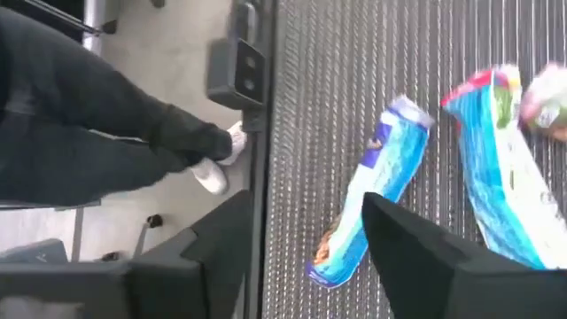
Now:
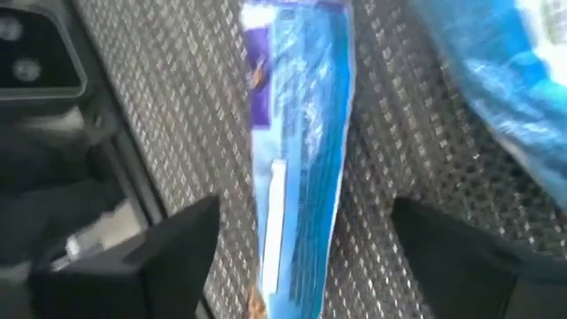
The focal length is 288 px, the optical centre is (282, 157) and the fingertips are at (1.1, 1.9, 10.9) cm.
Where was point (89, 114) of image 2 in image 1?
[249, 115]
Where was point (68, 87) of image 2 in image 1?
[257, 101]
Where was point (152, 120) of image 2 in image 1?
[286, 136]
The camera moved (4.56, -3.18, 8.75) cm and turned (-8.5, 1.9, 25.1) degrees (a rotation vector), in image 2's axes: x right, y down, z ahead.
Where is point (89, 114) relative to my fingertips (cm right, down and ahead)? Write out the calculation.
In image 1: (249, 115)
Lens distortion: small
Corrected for the turn = (249, 115) rotated by (8.5, -1.9, -25.1) degrees = (214, 92)
Shift in x = 214 − 89 = 125 px
Pixels from centre = 214 − 282 = -68 px
Depth = (focal length × move right − pixels from centre × move ahead) / shift = (288 × 4.56 − (-68) × 8.75) / 125 = (1313.28 − (-595)) / 125 = 1908.28 / 125 = 15.3 cm
Right of the camera = (x − centre x) × depth / focal length = (89 − 282) × 15.3 / 288 = -10.3 cm
Down from the camera = (y − centre y) × depth / focal length = (114 − 157) × 15.3 / 288 = -2.3 cm
From the fingertips = (right, down, depth) − fingertips = (-10.3, -2.3, 15.3) − (1.1, 1.9, 10.9) = (-11.4, -4.2, 4.4) cm
Between the fingers? no
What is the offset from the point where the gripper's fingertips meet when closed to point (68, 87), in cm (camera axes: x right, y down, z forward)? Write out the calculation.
In image 1: (257, 101)
Lens distortion: small
Corrected for the turn = (257, 101) rotated by (8.5, -1.9, -25.1) degrees = (215, 75)
Shift in x = 215 − 68 = 147 px
Pixels from centre = 215 − 282 = -67 px
Depth = (focal length × move right − pixels from centre × move ahead) / shift = (288 × 4.56 − (-67) × 8.75) / 147 = (1313.28 − (-586.25)) / 147 = 1899.53 / 147 = 12.9 cm
Right of the camera = (x − centre x) × depth / focal length = (68 − 282) × 12.9 / 288 = -9.6 cm
Down from the camera = (y − centre y) × depth / focal length = (87 − 157) × 12.9 / 288 = -3.1 cm
From the fingertips = (right, down, depth) − fingertips = (-9.6, -3.1, 12.9) − (1.1, 1.9, 10.9) = (-10.7, -5.0, 2.0) cm
Between the fingers? no
